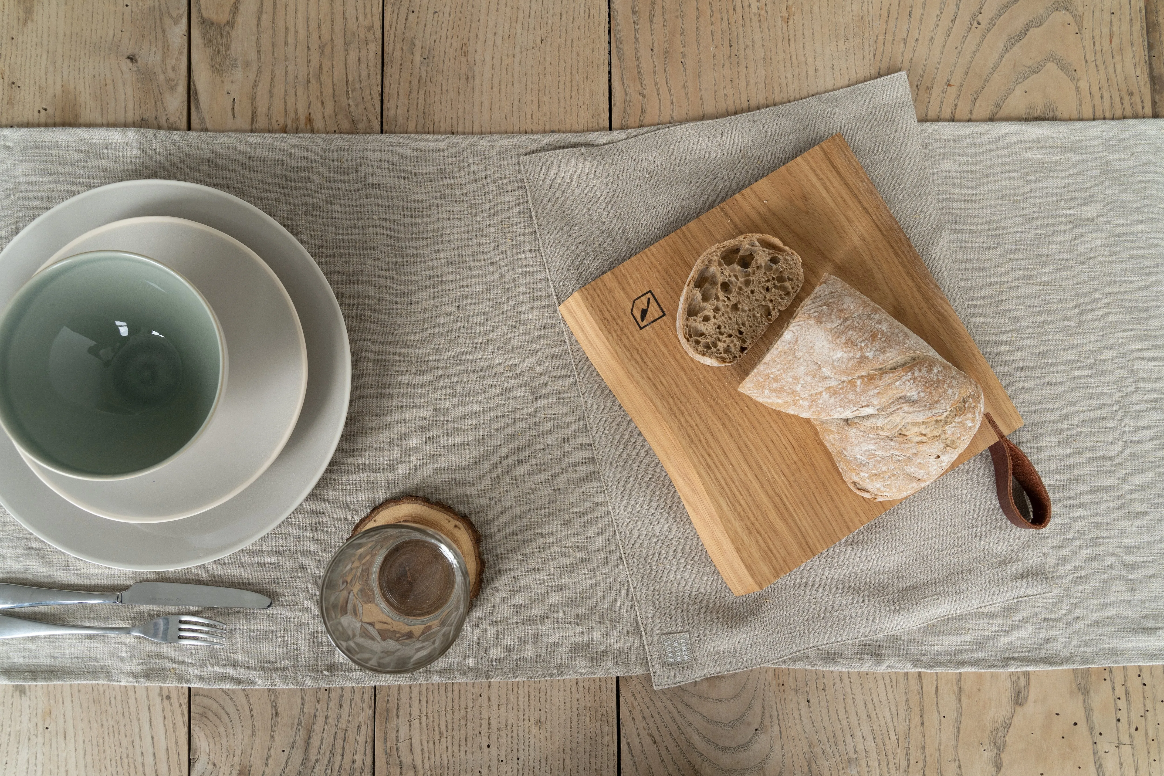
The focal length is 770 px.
Find the difference in distance from the camera, the point at (x=899, y=227) versus the white plate at (x=245, y=392).
9.6 cm
how far away is the slice of bread from the camera in this shot
53.4 cm
Distance of the wooden plank at (x=711, y=400) from the lens?
54.9 cm
What's the distance from my viewpoint to the linen placemat at (x=639, y=492)?
57.2 cm
How far back from the lens is the flour dusted crust at (x=870, y=391)?
50.1 cm
What is the depth value of the glass tumbler?
50.9 cm
